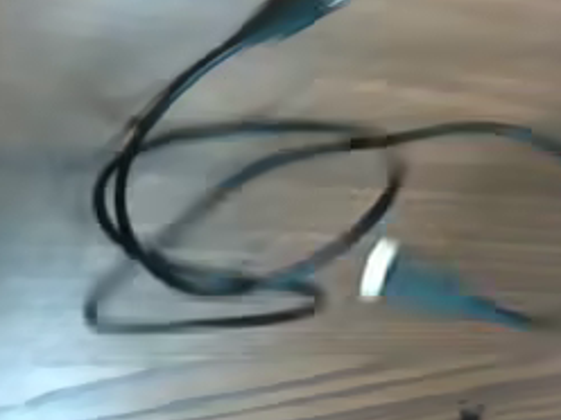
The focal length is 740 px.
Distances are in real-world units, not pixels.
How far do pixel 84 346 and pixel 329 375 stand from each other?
0.110 metres

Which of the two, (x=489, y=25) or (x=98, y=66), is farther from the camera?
(x=489, y=25)

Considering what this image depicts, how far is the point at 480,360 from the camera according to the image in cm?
35.7

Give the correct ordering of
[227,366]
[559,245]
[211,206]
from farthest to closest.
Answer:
[559,245], [227,366], [211,206]

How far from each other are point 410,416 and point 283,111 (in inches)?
6.48

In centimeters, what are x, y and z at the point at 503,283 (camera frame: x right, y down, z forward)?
(9.7, 3.3, 34.4)

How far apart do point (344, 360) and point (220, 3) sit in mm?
165

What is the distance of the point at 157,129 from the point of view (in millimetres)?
265

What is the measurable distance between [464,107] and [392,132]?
0.032 metres

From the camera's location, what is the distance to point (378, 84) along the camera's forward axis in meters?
0.288

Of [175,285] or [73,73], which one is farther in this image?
[175,285]

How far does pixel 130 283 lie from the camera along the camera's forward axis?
28.3cm

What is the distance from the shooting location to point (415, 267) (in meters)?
0.325

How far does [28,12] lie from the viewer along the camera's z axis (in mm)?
235

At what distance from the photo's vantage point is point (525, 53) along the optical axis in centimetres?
30.5

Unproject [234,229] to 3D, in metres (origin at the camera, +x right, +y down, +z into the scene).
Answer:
(-0.019, 0.007, 0.290)

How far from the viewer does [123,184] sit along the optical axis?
267 millimetres
